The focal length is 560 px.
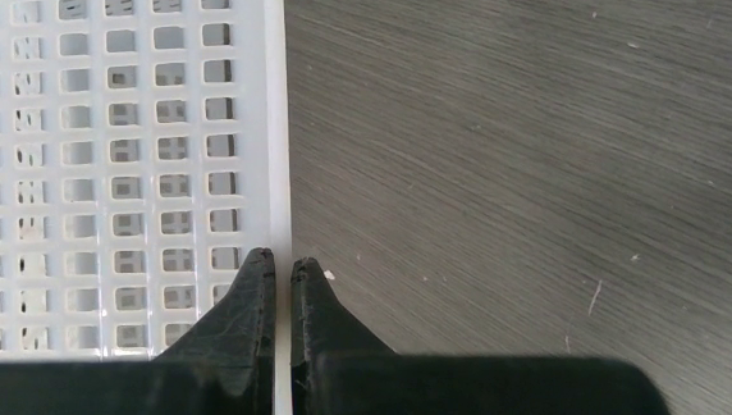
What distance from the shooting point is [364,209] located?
33.1 cm

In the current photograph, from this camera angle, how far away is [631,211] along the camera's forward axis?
25.4 cm

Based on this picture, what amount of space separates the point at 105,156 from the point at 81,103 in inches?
0.68

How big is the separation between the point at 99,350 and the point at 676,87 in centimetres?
24.0

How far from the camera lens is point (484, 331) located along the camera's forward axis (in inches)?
11.61

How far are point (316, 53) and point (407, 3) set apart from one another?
67 mm

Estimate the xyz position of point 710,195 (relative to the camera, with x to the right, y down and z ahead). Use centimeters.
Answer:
(13.7, -0.5, 23.8)

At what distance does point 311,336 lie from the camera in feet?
0.292

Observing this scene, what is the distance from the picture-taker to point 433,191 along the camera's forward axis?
0.306 metres

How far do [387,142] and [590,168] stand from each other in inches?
4.25

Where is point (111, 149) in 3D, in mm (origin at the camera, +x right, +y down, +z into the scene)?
(-74, -17, 154)

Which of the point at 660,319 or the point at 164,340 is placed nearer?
the point at 164,340

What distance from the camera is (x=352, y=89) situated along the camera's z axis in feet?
1.084

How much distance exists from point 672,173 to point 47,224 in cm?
23.8

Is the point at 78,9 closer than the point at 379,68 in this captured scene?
Yes

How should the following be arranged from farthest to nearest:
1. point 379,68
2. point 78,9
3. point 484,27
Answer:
point 379,68
point 484,27
point 78,9

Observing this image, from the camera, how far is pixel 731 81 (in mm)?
231

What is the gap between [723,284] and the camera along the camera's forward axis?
0.238 metres

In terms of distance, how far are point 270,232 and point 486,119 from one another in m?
0.171

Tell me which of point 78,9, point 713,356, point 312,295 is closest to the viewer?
point 312,295

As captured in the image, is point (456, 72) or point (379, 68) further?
point (379, 68)

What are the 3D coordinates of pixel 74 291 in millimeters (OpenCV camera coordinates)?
(-86, 25, 154)

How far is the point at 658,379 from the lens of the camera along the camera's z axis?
0.828ft
